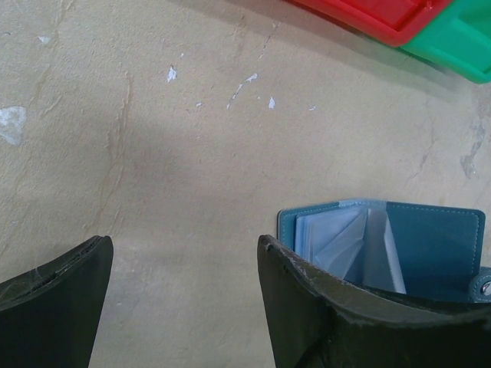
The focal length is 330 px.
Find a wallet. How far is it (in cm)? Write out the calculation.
Pixel: (402, 248)
Edges: (278, 237), (480, 257)
Size in the image = √((480 − 278)² + (257 − 237)²) = 203 px
Physical size ≈ 13.9 cm
Depth = focal length × physical size ÷ size in the image = 330 × 13.9 ÷ 203 = 22.6 cm
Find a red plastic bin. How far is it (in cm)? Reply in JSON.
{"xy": [390, 19], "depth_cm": 20.4}
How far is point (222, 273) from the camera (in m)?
0.216
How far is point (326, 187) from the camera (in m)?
0.249
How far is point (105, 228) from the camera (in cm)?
17.6
